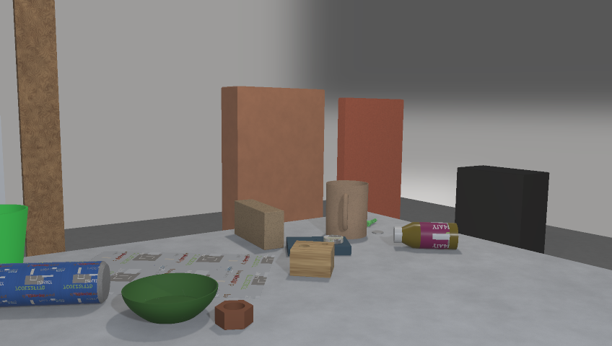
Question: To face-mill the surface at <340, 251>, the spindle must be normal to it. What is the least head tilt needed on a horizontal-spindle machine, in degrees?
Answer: 0°

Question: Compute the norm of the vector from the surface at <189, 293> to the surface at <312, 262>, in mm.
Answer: 192 millimeters

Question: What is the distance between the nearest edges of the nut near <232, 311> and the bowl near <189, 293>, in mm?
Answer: 11 millimeters

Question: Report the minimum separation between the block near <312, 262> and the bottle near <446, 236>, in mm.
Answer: 159 millimeters

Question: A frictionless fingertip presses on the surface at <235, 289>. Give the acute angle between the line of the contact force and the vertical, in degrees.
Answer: 0°

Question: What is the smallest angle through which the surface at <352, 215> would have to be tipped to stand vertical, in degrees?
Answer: 1°

